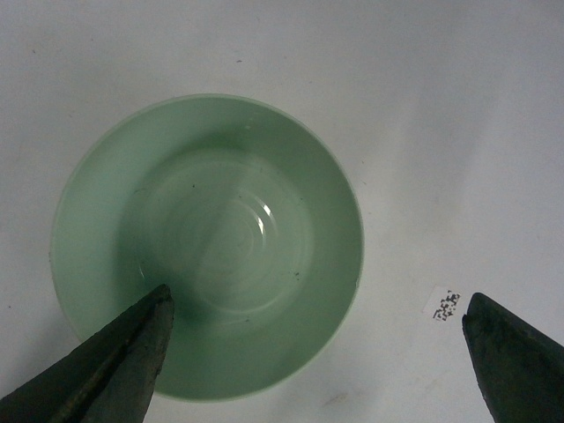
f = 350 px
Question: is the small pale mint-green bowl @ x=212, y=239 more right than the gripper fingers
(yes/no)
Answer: No

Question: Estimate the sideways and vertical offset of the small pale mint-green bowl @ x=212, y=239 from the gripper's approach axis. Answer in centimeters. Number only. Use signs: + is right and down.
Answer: [-4.9, 2.8]

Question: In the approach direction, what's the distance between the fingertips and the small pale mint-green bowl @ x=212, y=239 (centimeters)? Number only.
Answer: 7.3

